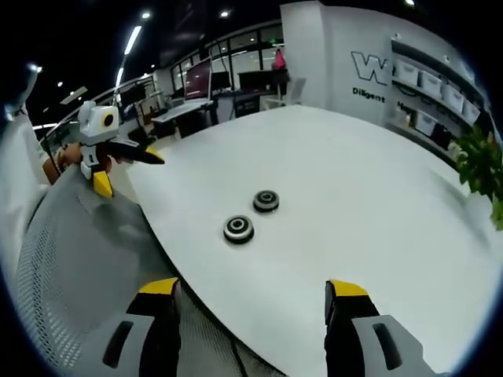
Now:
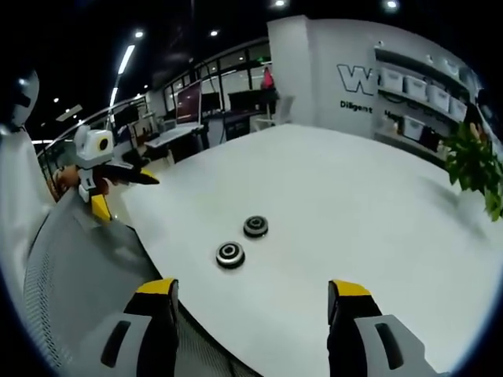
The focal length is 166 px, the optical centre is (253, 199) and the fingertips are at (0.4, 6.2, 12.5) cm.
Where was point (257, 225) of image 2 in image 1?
[268, 200]
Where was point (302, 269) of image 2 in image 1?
[312, 249]
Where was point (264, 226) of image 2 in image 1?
[275, 201]
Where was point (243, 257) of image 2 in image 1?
[252, 232]
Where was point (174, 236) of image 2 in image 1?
[180, 213]
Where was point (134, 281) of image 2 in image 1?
[138, 261]
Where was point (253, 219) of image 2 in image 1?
[263, 193]
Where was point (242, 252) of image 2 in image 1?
[251, 227]
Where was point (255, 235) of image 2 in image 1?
[265, 209]
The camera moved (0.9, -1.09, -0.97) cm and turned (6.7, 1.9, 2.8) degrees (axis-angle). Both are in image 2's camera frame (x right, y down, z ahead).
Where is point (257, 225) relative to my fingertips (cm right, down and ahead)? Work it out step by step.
Match in image 1: (268, 200)
Lens distortion: small
Corrected for the turn = (268, 200) rotated by (-6.7, -1.9, -2.8) degrees = (263, 219)
Parallax in x = 263 − 257 = 6 px, too small to triangulate
Depth by eye ≈ 27.8 cm
Right of the camera = (x − centre x) × depth / focal length = (257 − 253) × 27.8 / 166 = 0.7 cm
Down from the camera = (y − centre y) × depth / focal length = (225 − 199) × 27.8 / 166 = 4.4 cm
From the fingertips = (right, down, depth) − fingertips = (0.7, 4.4, 27.8) − (0.4, 6.2, 12.5) = (0.3, -1.8, 15.3) cm
Is that point where the fingertips would close? no
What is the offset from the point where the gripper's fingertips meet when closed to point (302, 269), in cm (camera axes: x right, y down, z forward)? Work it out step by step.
Match in image 1: (312, 249)
Lens distortion: small
Corrected for the turn = (312, 249) rotated by (-6.7, -1.9, -2.8) degrees = (311, 267)
Parallax in x = 311 − 302 = 9 px, too small to triangulate
Depth by eye ≈ 22.2 cm
Right of the camera ≈ 7.3 cm
Down from the camera ≈ 10.3 cm
From the fingertips = (right, down, depth) − fingertips = (7.3, 10.3, 22.2) − (0.4, 6.2, 12.5) = (6.9, 4.1, 9.7) cm
Is that point where the fingertips would close? no
